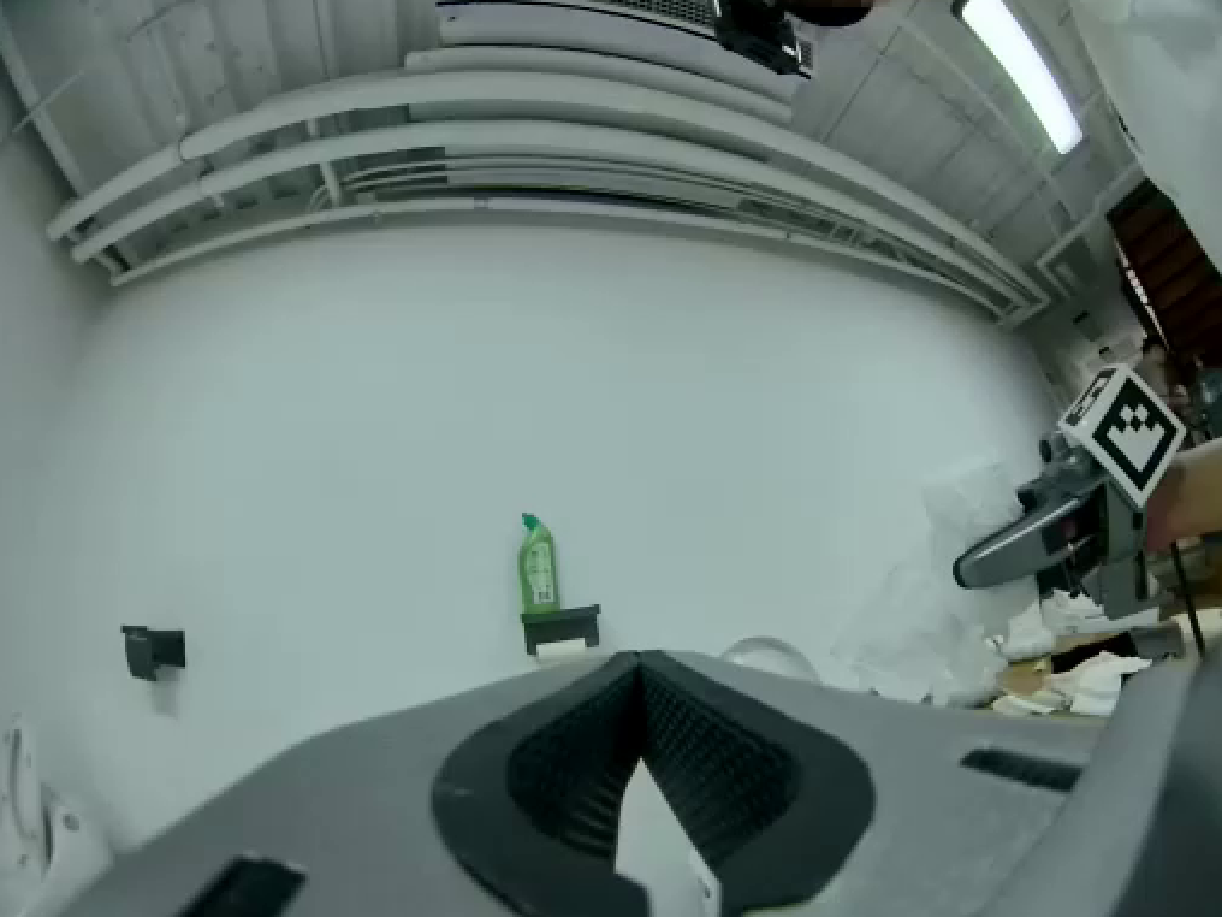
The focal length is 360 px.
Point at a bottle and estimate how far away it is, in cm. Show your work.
Position in the image: (540, 561)
Edges: (534, 517), (542, 611)
Size in pixels = sqrt((542 - 534)**2 + (611 - 517)**2) = 94 px
True size ~ 21.6 cm
Distance = focal length * true size / size in pixels = 360 * 21.6 / 94 = 82.7 cm
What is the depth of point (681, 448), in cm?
103.0
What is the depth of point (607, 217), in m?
1.326
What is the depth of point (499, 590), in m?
0.802
